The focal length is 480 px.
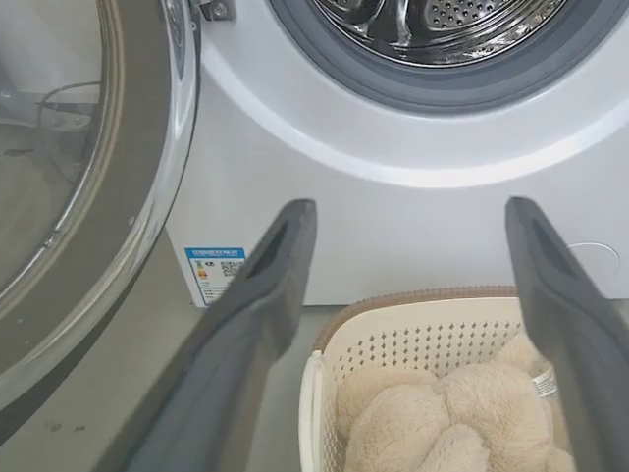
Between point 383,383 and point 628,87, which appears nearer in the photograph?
point 628,87

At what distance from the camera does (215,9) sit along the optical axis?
0.422 meters

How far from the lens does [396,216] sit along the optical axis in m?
0.543

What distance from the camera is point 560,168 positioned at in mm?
471

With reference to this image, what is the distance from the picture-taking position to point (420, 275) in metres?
0.607

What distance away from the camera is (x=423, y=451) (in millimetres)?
420

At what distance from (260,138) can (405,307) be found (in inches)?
9.01

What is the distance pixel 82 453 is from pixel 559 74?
65.2cm

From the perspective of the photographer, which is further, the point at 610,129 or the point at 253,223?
the point at 253,223

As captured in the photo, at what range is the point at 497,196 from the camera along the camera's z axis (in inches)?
19.95

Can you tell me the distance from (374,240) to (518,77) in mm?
250

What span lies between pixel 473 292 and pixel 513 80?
0.227 m

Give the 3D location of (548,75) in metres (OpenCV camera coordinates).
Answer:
(0.222, -0.155, 0.420)

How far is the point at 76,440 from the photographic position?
0.625 metres

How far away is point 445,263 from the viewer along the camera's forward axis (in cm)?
58.7

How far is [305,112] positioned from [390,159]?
10.2cm

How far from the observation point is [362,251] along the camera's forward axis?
1.933 feet

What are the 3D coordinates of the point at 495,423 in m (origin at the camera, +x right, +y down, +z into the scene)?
(0.163, 0.173, 0.434)

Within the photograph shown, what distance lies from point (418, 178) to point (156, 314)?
0.431 meters

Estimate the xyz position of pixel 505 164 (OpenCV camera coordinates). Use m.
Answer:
(0.204, -0.076, 0.491)
